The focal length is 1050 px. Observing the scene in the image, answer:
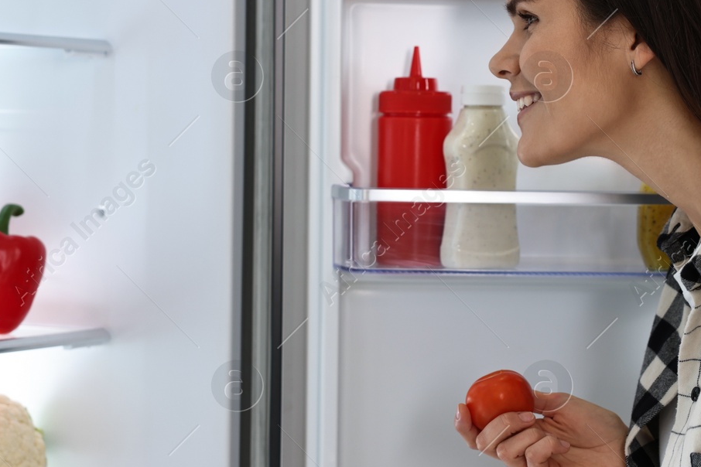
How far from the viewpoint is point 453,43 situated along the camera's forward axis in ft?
4.31

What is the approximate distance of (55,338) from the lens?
136cm

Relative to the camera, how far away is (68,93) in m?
1.46

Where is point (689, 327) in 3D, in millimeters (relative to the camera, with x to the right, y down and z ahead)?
(338, 94, 1033)

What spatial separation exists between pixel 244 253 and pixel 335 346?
20cm

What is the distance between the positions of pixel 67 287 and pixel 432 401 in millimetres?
542

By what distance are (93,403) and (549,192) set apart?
0.70 metres

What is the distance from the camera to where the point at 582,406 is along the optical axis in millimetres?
1270

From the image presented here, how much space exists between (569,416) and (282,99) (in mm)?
541

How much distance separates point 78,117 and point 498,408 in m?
0.71

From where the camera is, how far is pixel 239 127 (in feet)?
4.54

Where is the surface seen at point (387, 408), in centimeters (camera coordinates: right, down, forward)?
(5, 22, 132)

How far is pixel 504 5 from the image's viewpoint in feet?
4.12

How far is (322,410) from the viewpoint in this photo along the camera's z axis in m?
1.29

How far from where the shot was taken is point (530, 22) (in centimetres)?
111

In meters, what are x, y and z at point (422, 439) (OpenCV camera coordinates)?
(0.09, 0.26, 1.32)

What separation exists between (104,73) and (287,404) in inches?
20.1

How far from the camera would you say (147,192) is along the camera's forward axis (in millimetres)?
1412
